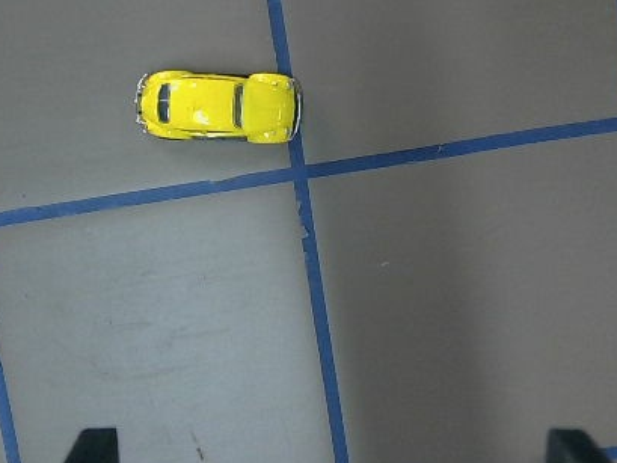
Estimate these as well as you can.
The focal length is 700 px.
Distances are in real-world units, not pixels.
| distance from the spot at column 447, row 192 to the spot at column 430, row 377 | 13.6cm |
| the spot at column 49, row 240 depth estimate | 49.8cm |
| the spot at column 607, row 462 depth from viewpoint | 13.3cm |
| the spot at column 245, row 88 camera range | 45.7cm |
| 3D dist the spot at column 245, row 88 to the spot at column 49, row 240 | 18.2cm |
| camera-to-spot at column 128, row 202 distance | 49.7cm |
